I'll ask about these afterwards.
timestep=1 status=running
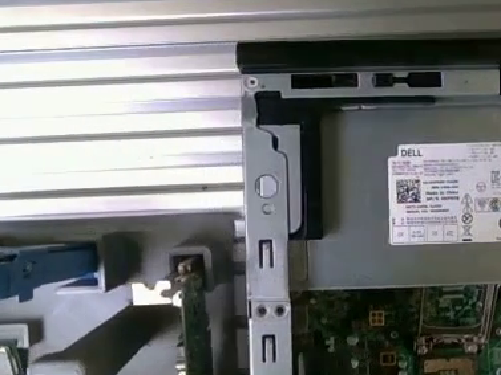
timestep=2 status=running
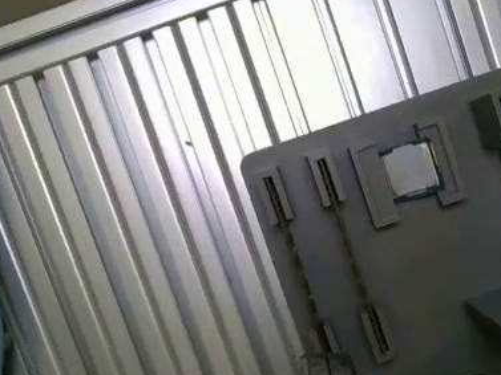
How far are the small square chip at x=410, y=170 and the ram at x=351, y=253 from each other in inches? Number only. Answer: 2.7
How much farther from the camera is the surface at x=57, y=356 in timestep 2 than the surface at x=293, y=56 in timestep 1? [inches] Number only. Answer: 6.6
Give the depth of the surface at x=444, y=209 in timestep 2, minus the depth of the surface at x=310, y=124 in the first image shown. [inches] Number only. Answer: 5.5
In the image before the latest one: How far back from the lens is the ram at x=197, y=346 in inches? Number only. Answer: 12.1
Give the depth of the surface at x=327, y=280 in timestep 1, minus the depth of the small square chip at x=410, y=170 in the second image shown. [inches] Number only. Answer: -4.9
